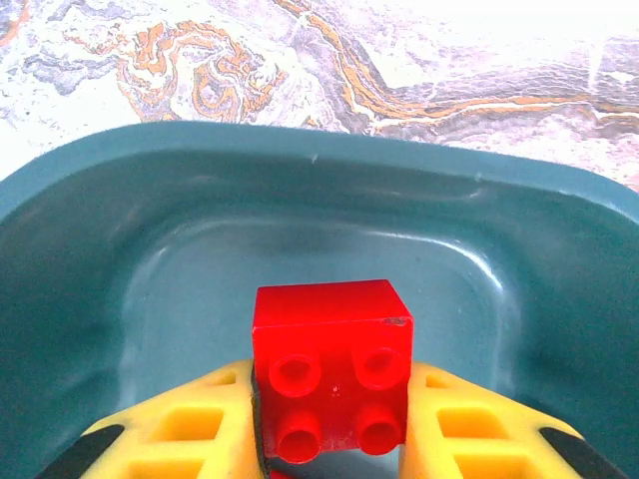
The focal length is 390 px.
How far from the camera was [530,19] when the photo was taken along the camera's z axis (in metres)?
0.142

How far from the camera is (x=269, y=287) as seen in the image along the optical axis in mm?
93

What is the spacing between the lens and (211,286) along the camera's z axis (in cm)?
13.1

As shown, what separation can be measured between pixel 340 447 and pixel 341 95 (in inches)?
4.32

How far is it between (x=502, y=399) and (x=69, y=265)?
9.8cm

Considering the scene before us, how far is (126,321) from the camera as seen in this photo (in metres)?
0.124

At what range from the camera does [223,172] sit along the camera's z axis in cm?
8.4

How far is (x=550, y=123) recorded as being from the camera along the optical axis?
5.68 inches

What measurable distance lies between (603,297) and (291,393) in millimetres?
85

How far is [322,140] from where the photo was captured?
0.072m

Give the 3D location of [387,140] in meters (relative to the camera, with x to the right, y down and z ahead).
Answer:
(0.012, -0.019, 0.073)

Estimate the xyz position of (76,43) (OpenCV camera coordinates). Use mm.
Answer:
(-83, -66, 129)

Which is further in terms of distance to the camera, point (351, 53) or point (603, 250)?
point (351, 53)

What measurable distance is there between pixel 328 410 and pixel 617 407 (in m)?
0.083

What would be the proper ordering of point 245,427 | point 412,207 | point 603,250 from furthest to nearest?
point 412,207
point 603,250
point 245,427

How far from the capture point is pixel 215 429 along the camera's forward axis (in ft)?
0.236

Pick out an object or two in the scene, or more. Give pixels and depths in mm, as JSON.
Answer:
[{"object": "red square brick", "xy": [329, 329], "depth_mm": 76}]

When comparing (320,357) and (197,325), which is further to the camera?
(197,325)
